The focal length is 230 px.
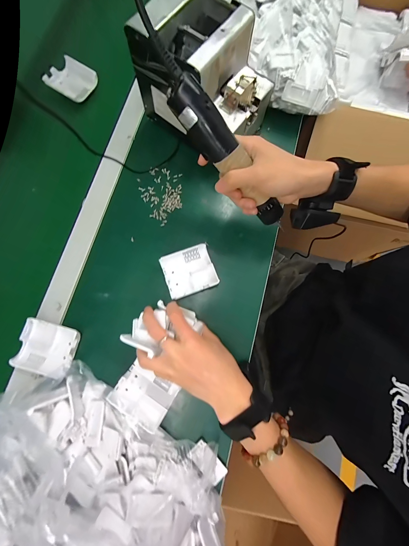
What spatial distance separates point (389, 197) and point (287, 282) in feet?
0.80

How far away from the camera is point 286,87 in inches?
15.56

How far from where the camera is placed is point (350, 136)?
0.47 meters

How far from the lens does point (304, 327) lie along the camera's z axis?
1.317 feet

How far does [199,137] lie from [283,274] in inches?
13.58

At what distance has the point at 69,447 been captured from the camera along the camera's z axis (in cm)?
32.4

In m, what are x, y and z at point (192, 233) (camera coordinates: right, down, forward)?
(-0.020, -0.066, 0.395)

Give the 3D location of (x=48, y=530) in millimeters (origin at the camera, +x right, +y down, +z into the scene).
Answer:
(-188, 311, 280)

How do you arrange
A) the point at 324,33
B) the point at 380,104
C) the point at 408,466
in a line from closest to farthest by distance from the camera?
the point at 408,466 < the point at 324,33 < the point at 380,104

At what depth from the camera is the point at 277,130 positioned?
17.26 inches

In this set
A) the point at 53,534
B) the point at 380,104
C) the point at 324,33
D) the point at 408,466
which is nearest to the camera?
the point at 408,466

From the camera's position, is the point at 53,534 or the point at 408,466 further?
the point at 53,534

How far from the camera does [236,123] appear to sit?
1.172 ft

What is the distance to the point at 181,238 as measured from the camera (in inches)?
15.47

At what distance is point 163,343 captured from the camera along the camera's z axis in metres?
0.28

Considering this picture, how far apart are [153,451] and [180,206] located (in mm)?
367

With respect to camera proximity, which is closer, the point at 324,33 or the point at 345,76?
the point at 324,33

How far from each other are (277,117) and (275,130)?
0.02m

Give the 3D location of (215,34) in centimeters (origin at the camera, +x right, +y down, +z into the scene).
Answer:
(1.4, -30.4, 29.7)

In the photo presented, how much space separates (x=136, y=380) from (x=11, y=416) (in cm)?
14.6

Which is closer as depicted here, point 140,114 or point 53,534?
point 53,534

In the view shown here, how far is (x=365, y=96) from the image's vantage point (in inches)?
20.76

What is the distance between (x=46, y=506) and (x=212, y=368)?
0.28 meters
